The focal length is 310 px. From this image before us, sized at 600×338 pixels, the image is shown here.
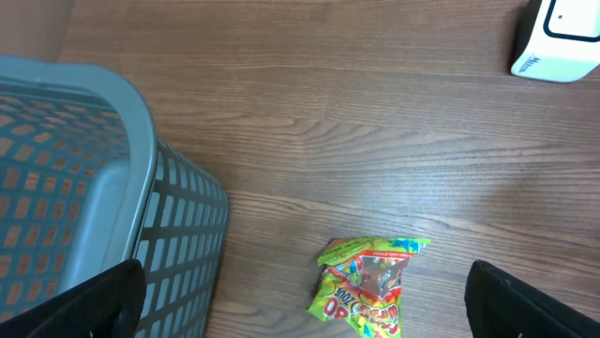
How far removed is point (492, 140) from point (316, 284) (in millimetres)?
325

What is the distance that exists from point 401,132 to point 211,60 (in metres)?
0.34

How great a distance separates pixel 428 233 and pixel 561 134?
229mm

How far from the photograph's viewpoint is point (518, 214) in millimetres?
409

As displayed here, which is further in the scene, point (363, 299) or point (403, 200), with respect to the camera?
point (403, 200)

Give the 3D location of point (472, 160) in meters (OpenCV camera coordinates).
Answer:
(0.243, -0.014, 0.430)

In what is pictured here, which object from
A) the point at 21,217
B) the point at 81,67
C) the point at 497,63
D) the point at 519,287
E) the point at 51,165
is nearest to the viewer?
the point at 519,287

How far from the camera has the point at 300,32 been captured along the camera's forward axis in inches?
20.02

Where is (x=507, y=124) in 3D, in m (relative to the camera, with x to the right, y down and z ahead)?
(0.295, -0.065, 0.432)

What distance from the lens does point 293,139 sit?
47.6 cm

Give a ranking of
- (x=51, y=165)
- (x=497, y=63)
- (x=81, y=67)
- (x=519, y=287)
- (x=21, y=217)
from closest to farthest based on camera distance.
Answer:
(x=519, y=287) → (x=81, y=67) → (x=21, y=217) → (x=51, y=165) → (x=497, y=63)

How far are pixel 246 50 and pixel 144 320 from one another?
1.646 feet

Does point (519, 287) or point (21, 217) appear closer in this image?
point (519, 287)

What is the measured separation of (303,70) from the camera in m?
0.49

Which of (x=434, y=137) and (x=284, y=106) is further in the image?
(x=284, y=106)

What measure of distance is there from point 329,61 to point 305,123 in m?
0.11

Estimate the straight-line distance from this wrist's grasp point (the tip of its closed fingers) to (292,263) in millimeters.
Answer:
363

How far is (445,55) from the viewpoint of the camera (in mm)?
464

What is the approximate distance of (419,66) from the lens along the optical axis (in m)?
0.47

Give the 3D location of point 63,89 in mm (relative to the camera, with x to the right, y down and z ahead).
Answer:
(-179, -60, 227)

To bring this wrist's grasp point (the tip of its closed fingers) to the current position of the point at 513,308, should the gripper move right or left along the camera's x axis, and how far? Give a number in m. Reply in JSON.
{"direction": "right", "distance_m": 0.051}

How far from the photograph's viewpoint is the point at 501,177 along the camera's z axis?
0.42 m

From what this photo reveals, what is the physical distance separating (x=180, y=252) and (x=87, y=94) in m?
0.16

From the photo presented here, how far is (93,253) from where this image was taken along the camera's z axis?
1.536 feet

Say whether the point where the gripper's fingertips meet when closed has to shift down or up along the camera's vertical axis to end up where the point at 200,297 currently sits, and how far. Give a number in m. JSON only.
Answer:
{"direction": "down", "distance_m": 0.125}

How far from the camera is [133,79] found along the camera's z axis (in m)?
0.54

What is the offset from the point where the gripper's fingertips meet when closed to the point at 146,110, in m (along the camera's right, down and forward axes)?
(-0.100, -0.073, 0.103)
